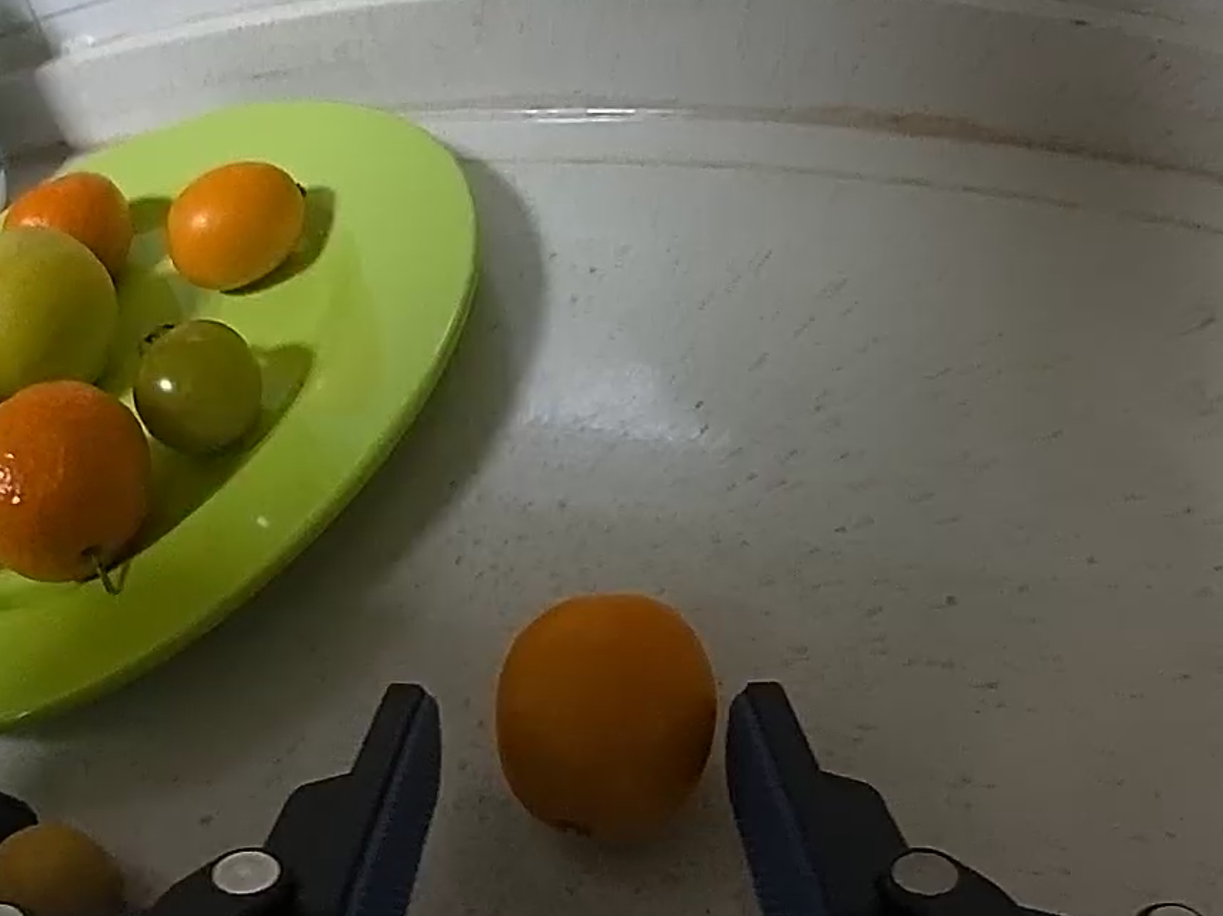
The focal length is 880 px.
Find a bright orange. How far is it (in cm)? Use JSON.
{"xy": [607, 716], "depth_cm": 11.0}
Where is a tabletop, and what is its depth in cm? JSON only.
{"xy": [1071, 488], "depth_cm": 15.1}
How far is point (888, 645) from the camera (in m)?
0.138
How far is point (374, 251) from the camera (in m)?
0.203
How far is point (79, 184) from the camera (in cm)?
21.3
